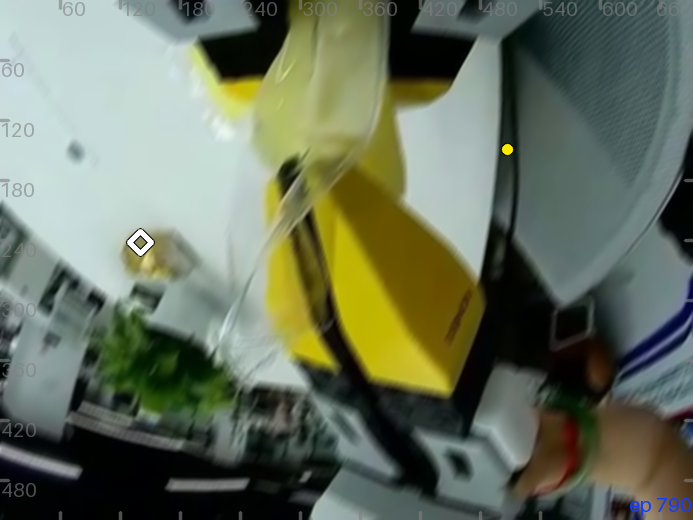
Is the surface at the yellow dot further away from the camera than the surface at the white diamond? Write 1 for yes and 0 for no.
0
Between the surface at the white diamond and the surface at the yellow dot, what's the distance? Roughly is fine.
624 millimetres
